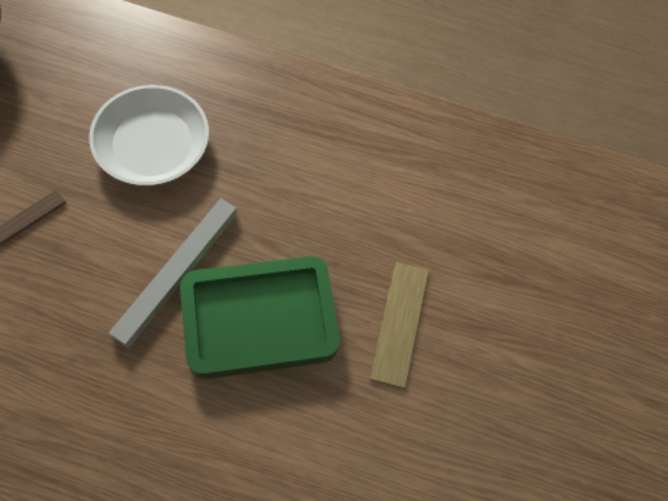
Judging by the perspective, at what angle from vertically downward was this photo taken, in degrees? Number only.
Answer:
23
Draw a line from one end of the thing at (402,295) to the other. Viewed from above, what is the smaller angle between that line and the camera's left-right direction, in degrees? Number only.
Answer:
76
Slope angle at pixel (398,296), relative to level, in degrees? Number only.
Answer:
0
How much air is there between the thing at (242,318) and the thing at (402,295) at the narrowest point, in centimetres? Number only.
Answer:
2.6
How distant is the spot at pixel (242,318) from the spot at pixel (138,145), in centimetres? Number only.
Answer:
16.6
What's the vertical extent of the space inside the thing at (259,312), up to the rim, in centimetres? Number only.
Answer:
0.9
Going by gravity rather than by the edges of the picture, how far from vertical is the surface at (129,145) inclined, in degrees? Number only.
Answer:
90
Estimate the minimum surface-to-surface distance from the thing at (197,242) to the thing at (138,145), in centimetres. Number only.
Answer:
3.2
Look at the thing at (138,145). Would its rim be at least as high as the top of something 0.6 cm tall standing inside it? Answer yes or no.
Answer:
Yes.
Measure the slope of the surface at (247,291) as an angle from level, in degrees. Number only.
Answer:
0
